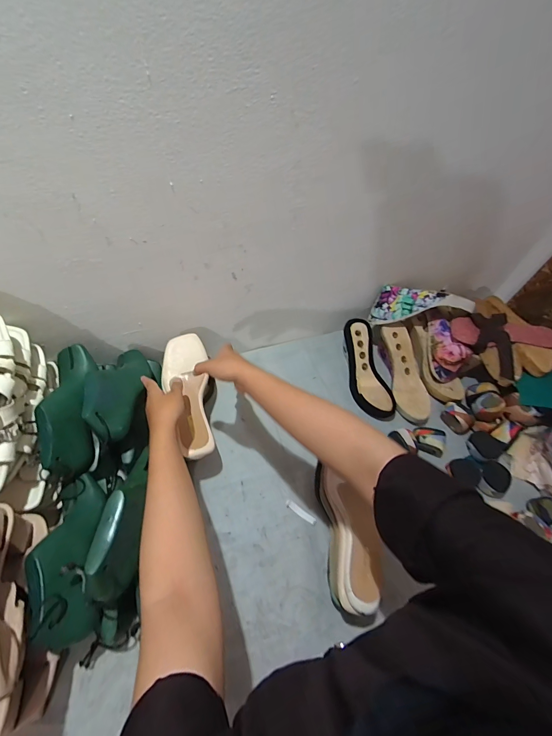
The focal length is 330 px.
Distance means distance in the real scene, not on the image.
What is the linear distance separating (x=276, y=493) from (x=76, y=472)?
1.102ft

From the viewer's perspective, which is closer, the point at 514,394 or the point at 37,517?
the point at 37,517

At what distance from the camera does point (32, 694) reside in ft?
1.279

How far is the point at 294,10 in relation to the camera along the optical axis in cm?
34.3

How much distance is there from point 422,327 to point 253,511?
54.8 centimetres

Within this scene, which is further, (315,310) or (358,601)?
(315,310)

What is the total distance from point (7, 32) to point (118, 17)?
0.325 feet

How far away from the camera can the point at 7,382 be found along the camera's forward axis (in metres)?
0.461

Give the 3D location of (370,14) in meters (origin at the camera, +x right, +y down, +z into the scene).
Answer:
(0.103, -0.389, 0.362)

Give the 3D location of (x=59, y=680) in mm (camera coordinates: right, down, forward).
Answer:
(-295, 425, 448)

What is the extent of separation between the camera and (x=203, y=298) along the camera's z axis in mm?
630

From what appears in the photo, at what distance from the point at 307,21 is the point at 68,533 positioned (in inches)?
27.36

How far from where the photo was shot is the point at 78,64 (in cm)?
32.9

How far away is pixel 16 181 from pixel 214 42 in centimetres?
27.6

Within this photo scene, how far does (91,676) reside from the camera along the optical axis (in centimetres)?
45.9

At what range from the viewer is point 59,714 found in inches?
17.03

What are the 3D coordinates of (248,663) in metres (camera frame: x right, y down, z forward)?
(-0.040, 0.428, 0.477)

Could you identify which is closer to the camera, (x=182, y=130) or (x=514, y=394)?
(x=182, y=130)

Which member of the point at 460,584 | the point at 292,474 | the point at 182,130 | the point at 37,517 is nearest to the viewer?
the point at 460,584

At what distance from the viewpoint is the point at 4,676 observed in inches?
12.66

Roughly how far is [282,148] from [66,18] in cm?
25.1

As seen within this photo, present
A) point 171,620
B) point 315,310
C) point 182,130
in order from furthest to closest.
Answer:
point 315,310, point 182,130, point 171,620

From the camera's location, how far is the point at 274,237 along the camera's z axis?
0.566 metres
